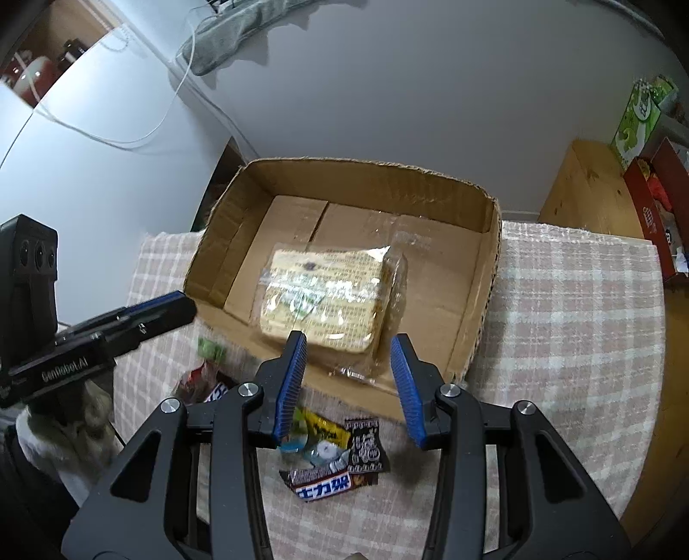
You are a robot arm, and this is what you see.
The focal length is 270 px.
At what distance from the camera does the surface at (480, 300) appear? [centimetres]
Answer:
Close to 16.2 centimetres.
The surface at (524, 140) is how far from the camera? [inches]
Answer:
Depth: 20.2 inches.
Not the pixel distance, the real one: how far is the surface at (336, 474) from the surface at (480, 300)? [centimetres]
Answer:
Straight line: 17.7 centimetres.
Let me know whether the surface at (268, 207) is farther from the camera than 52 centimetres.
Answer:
no
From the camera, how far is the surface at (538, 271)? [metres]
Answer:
I'd say 0.189 metres.
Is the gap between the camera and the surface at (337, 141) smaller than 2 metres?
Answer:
yes
